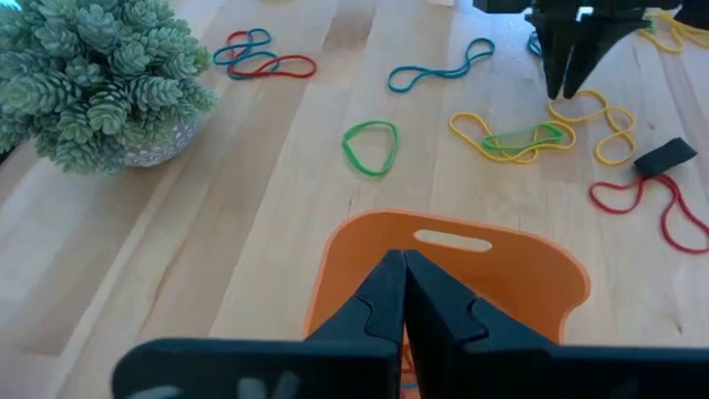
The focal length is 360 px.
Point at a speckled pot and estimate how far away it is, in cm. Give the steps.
Position in the image: (146, 155)
Edge pixels: (127, 166), (199, 127)
Span in the image = √((199 - 127)² + (166 - 127)²) = 82 px
Real span ≈ 6.7 cm
Distance from the camera = focal length · real span / span in the image = 360 · 6.7 / 82 = 29.4 cm
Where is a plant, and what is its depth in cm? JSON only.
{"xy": [104, 60], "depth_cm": 22.7}
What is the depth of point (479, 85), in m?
0.378
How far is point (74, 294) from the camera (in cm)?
26.0
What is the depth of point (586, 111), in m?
0.362
